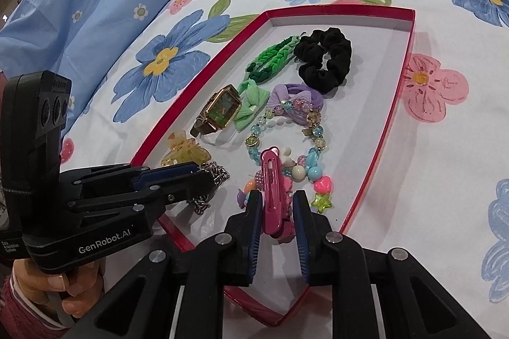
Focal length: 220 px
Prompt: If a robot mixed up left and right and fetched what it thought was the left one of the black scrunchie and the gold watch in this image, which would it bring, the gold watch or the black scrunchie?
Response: the black scrunchie

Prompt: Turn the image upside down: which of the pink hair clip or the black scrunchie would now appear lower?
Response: the black scrunchie

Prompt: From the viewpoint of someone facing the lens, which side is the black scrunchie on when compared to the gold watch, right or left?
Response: left

